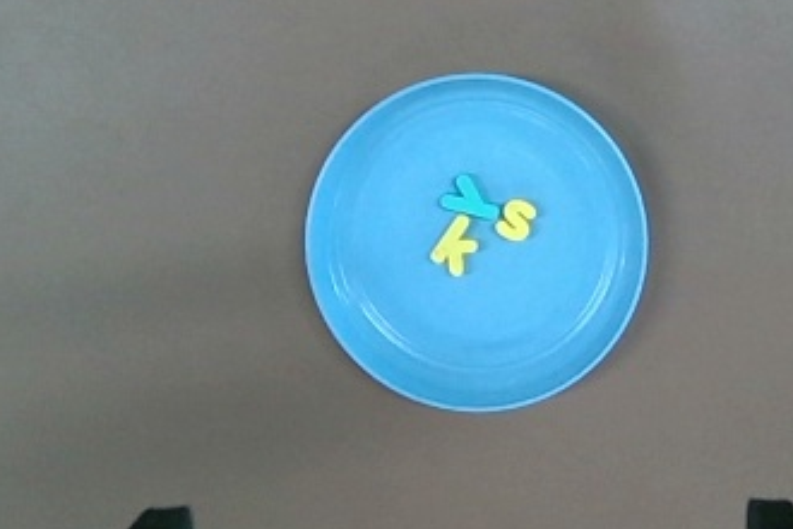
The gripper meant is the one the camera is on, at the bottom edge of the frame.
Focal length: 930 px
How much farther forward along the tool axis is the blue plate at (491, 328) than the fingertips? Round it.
Approximately 15 inches
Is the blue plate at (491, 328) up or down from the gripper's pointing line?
Down
